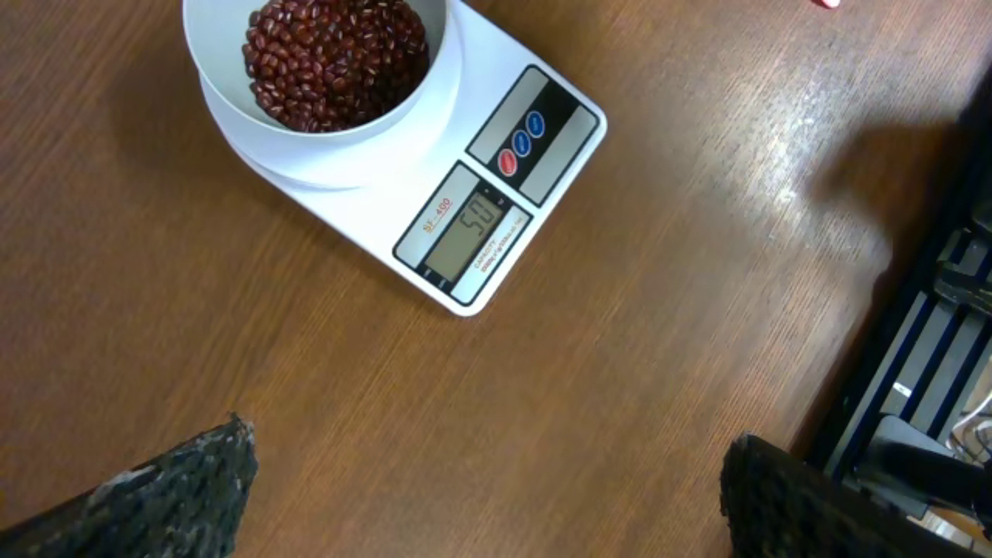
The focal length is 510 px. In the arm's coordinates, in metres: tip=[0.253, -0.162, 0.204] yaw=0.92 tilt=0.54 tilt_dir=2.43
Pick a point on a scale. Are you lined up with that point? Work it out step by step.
Scale: pixel (462, 175)
Spot straight below the gripper: (480, 362)
Gap right in the picture: about -0.013 m
Gap up in the picture: about 0.111 m
Picture right, in the arm's axes = (cos(yaw), sin(yaw)) = (cos(0.92), sin(0.92)) = (0.606, 0.796)
Picture up, in the arm's axes = (-sin(yaw), cos(yaw)) = (-0.796, 0.606)
Move = gap right * picture right + gap up * picture up = -0.013 * (0.606, 0.796) + 0.111 * (-0.796, 0.606) = (-0.096, 0.057) m
Target = tip + move = (0.253, -0.162) + (-0.096, 0.057) = (0.157, -0.105) m
Distance to move = sqrt((-0.096)^2 + 0.057^2) = 0.112 m
Lined up (within 0.02 m)? 0.112 >= 0.02, so no
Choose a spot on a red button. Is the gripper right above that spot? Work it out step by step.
Red button: pixel (507, 160)
Spot straight below the gripper: (480, 362)
Gap right in the picture: about 0.014 m
Gap up in the picture: about 0.121 m
Picture right, in the arm's axes = (cos(yaw), sin(yaw)) = (cos(0.92), sin(0.92)) = (0.606, 0.796)
Picture up, in the arm's axes = (-sin(yaw), cos(yaw)) = (-0.796, 0.606)
Move = gap right * picture right + gap up * picture up = 0.014 * (0.606, 0.796) + 0.121 * (-0.796, 0.606) = (-0.088, 0.084) m
Target = tip + move = (0.253, -0.162) + (-0.088, 0.084) = (0.165, -0.078) m
Distance to move = sqrt((-0.088)^2 + 0.084^2) = 0.122 m
Lined up (within 0.02 m)? 0.122 >= 0.02, so no
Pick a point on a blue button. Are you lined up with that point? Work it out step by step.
Blue button: pixel (535, 121)
Spot straight below the gripper: (480, 362)
Gap right in the picture: about 0.030 m
Gap up in the picture: about 0.146 m
Picture right, in the arm's axes = (cos(yaw), sin(yaw)) = (cos(0.92), sin(0.92)) = (0.606, 0.796)
Picture up, in the arm's axes = (-sin(yaw), cos(yaw)) = (-0.796, 0.606)
Move = gap right * picture right + gap up * picture up = 0.030 * (0.606, 0.796) + 0.146 * (-0.796, 0.606) = (-0.098, 0.112) m
Target = tip + move = (0.253, -0.162) + (-0.098, 0.112) = (0.155, -0.050) m
Distance to move = sqrt((-0.098)^2 + 0.112^2) = 0.149 m
Lined up (within 0.02 m)? 0.149 >= 0.02, so no
